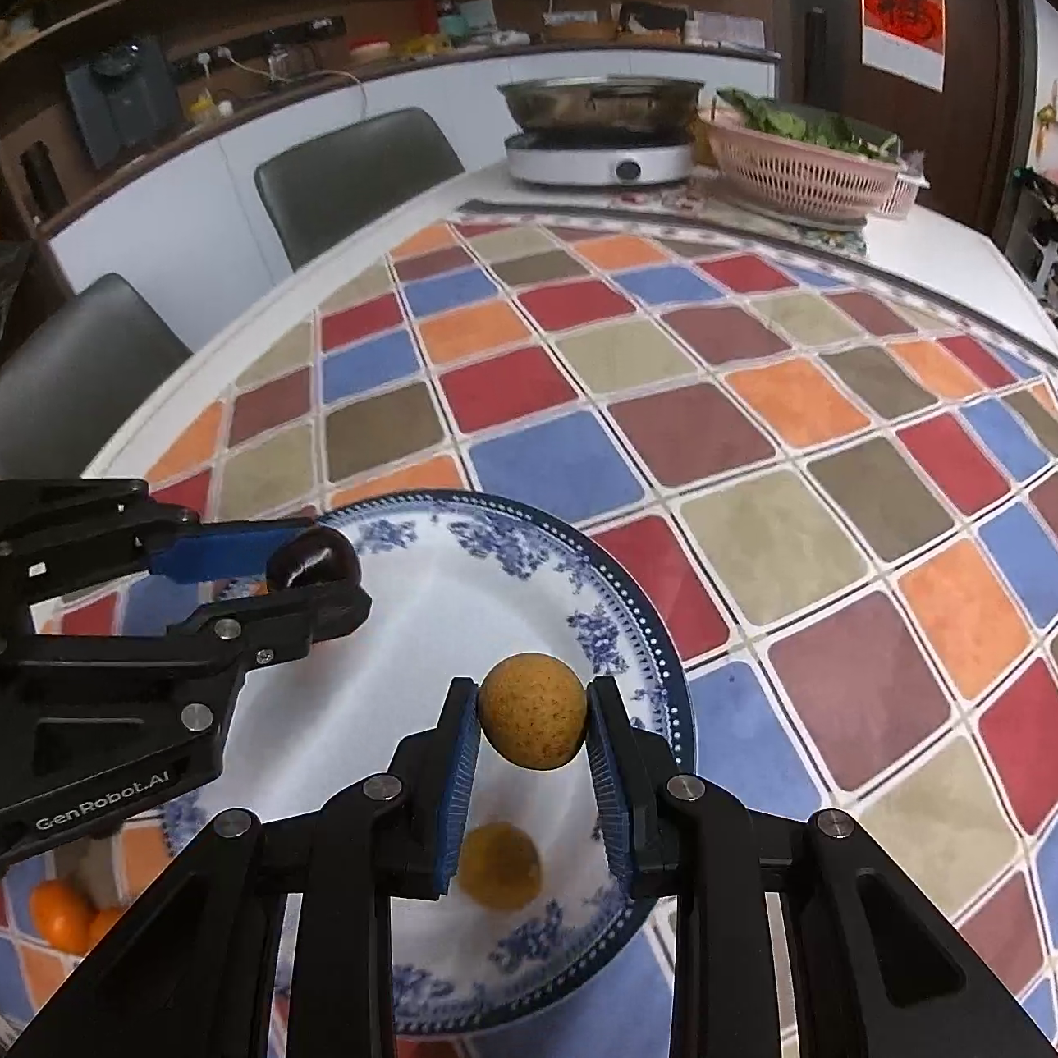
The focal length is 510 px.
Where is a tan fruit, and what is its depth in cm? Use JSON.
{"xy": [533, 720], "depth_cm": 10.1}
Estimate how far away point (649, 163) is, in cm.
43.2
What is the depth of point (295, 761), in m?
0.171
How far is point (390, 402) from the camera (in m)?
0.286
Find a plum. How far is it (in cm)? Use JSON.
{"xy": [313, 560], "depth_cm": 16.0}
